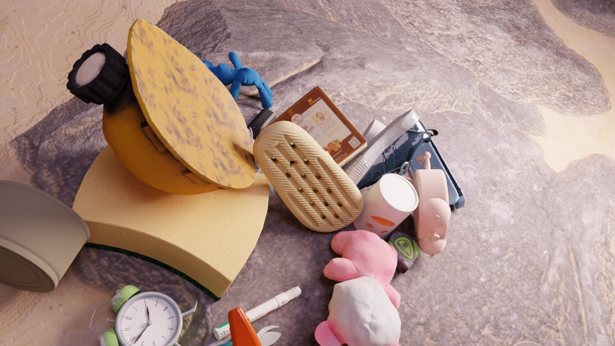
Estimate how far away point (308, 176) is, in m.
0.684
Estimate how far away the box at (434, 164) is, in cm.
97.3
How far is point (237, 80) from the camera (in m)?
0.832
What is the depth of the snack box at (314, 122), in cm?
81.7
